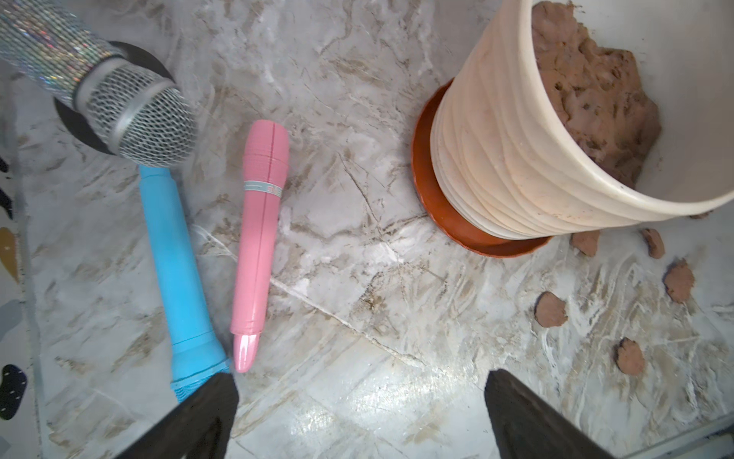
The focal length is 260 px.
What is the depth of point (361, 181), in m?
0.31
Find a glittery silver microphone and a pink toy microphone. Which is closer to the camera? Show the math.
Glittery silver microphone: at (136, 110), depth: about 13.3 cm
Pink toy microphone: at (266, 147), depth: about 25.3 cm
Depths: 13.3 < 25.3
Closer to the camera: glittery silver microphone
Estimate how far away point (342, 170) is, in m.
0.31
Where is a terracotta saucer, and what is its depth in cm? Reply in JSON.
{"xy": [490, 246], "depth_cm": 31.7}
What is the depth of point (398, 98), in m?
0.33
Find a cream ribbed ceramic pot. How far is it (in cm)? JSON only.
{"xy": [521, 182], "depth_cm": 18.9}
